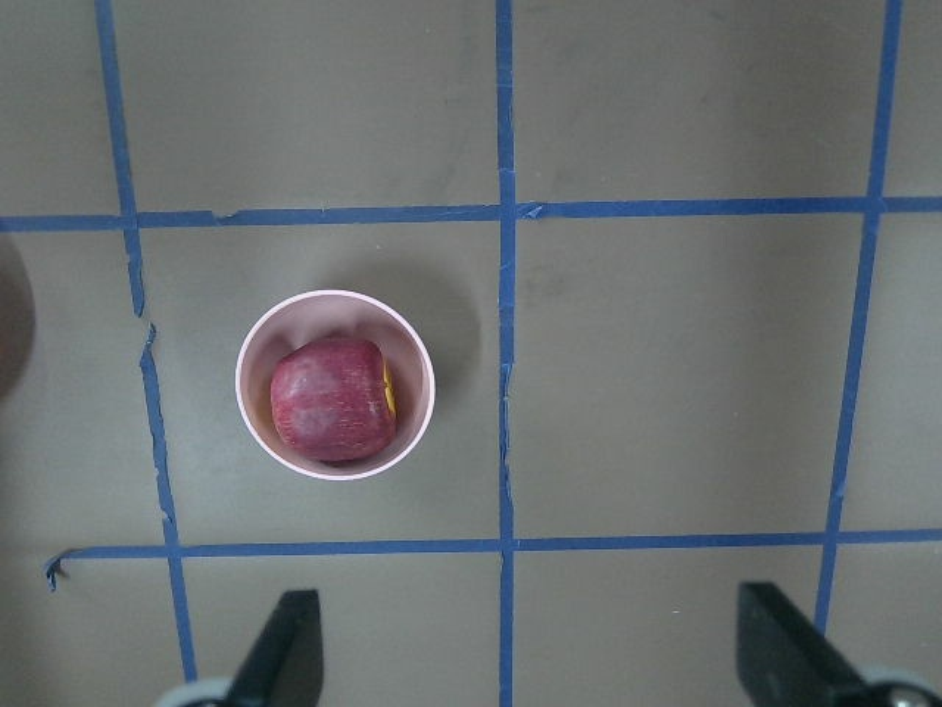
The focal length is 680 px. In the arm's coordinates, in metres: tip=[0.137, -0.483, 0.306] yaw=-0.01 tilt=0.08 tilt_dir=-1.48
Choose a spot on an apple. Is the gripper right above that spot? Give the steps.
Apple: pixel (331, 389)
Where the gripper would land: (491, 359)
Error right in the picture ≈ -0.093 m
Error up in the picture ≈ -0.002 m
Picture right, in the arm's axes = (cos(yaw), sin(yaw)) = (cos(-0.01), sin(-0.01)) = (1.000, -0.010)
Picture up, in the arm's axes = (-sin(yaw), cos(yaw)) = (0.010, 1.000)
Move = error right × picture right + error up × picture up = -0.093 × (1.000, -0.010) + (-0.002) × (0.010, 1.000) = (-0.093, -0.001) m
New position = tip + move = (0.137, -0.483) + (-0.093, -0.001) = (0.044, -0.484) m
Length of the move = √((-0.093)² + (-0.001)²) = 0.093 m
Lined up (within 0.02 m)? 0.093 ≥ 0.02, so no
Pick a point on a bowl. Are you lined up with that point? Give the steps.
Bowl: pixel (315, 315)
Where the gripper would land: (491, 359)
Error right in the picture ≈ -0.114 m
Error up in the picture ≈ 0.033 m
Picture right, in the arm's axes = (cos(yaw), sin(yaw)) = (cos(-0.01), sin(-0.01)) = (1.000, -0.010)
Picture up, in the arm's axes = (-sin(yaw), cos(yaw)) = (0.010, 1.000)
Move = error right × picture right + error up × picture up = -0.114 × (1.000, -0.010) + 0.033 × (0.010, 1.000) = (-0.114, 0.034) m
New position = tip + move = (0.137, -0.483) + (-0.114, 0.034) = (0.023, -0.449) m
Length of the move = √((-0.114)² + 0.034²) = 0.119 m
Lined up (within 0.02 m)? 0.119 ≥ 0.02, so no
